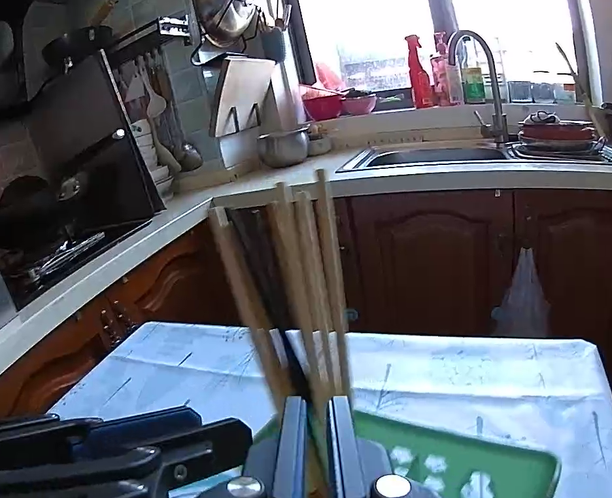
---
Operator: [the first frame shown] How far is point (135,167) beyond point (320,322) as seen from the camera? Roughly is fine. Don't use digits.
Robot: seventy-one centimetres
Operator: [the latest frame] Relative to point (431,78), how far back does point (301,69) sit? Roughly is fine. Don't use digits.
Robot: twenty centimetres
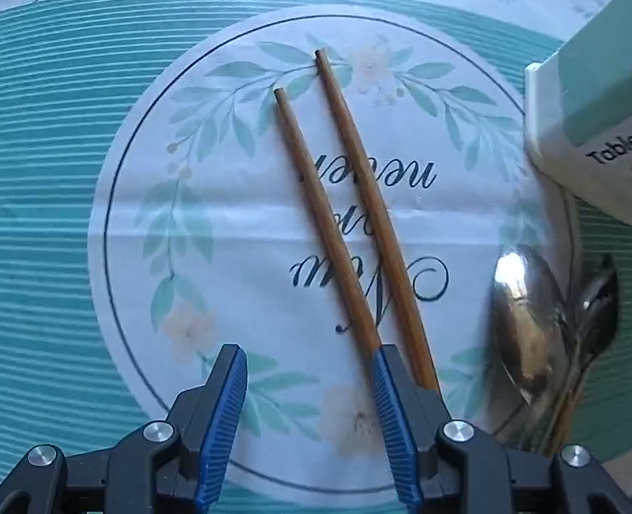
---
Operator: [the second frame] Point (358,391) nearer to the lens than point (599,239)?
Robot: yes
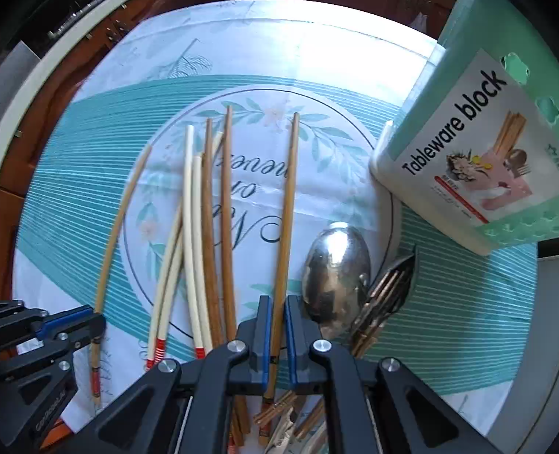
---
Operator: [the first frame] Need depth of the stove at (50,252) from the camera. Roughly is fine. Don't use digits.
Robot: seventy-eight centimetres
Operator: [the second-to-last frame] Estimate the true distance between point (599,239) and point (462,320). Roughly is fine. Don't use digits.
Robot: eight centimetres
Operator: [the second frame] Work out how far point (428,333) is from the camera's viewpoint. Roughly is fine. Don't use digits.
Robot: thirteen centimetres
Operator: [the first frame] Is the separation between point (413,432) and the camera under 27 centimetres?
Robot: yes
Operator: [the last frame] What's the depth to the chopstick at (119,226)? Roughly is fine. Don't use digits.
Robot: fourteen centimetres
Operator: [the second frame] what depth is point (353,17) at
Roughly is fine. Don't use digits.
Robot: fifteen centimetres
